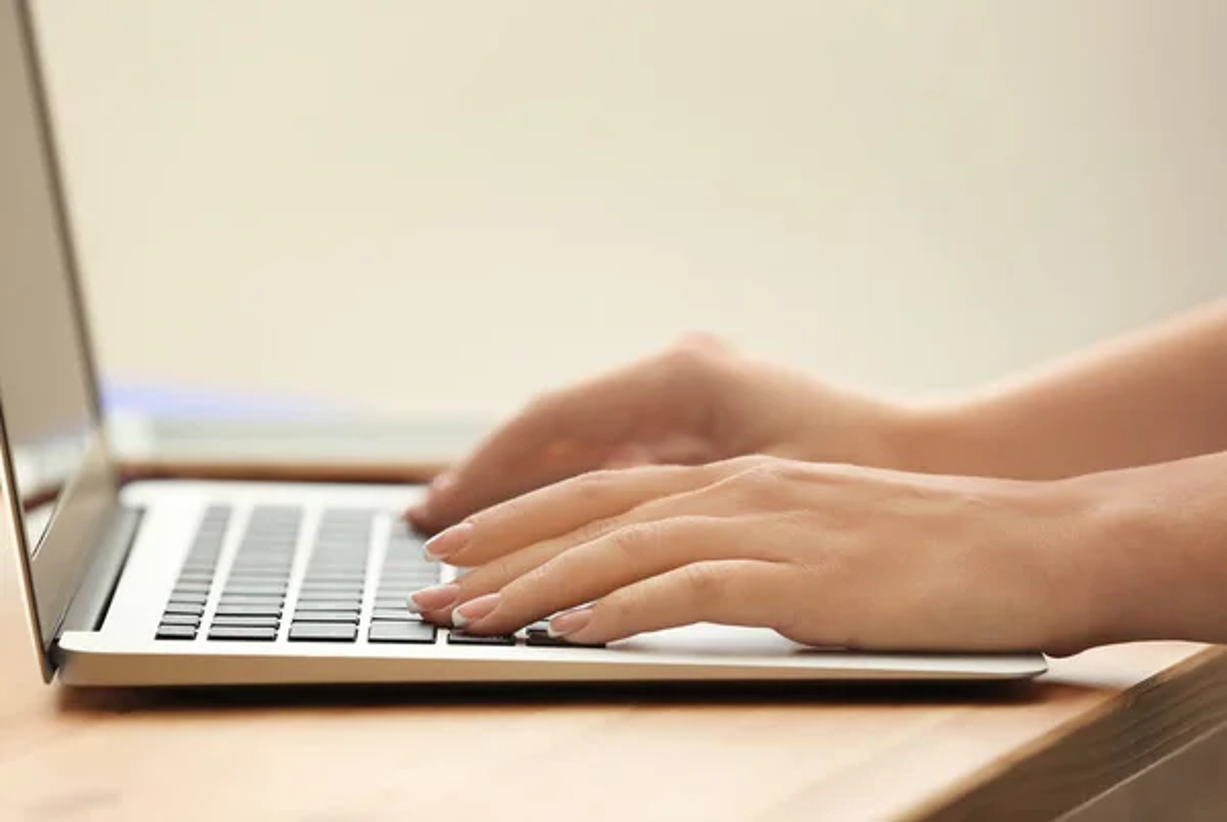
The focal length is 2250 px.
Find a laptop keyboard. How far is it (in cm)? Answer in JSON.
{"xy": [317, 583], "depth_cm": 52.8}
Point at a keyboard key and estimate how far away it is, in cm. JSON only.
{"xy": [553, 641], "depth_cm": 49.5}
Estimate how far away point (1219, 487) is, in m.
0.507
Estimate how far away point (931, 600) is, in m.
0.492
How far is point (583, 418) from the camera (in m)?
0.617
